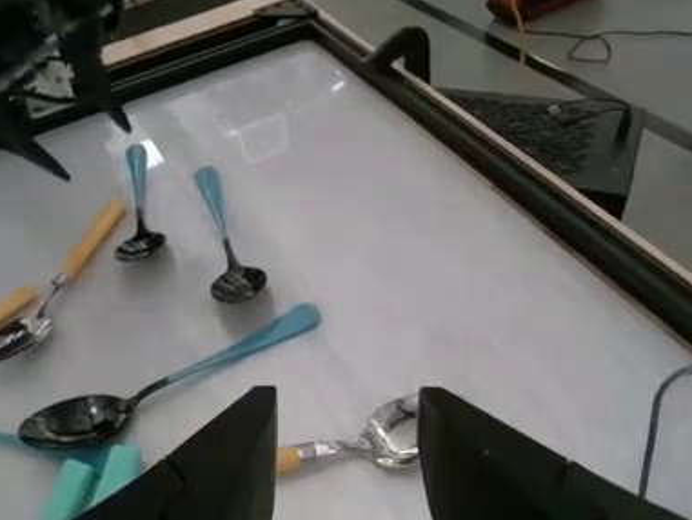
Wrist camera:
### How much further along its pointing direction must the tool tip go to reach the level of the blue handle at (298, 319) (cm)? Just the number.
28.2

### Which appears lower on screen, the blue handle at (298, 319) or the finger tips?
the finger tips

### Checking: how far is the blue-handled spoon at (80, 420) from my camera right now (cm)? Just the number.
35.2

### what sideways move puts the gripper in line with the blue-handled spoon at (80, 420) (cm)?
left: 13.8

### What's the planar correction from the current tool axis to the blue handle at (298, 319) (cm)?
left: 0.7, then down: 9.1

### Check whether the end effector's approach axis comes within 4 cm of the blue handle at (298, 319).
no

